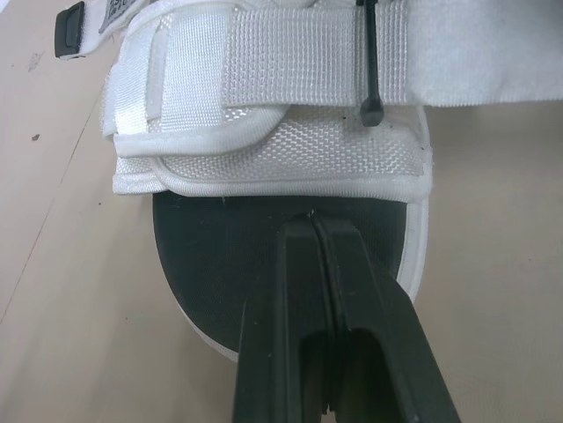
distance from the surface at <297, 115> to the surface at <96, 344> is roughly 0.15 metres
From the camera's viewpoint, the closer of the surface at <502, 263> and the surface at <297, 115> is the surface at <297, 115>.
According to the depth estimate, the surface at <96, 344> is 0.17 metres from the camera.
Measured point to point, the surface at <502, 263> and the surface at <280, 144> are 0.09 metres apart.
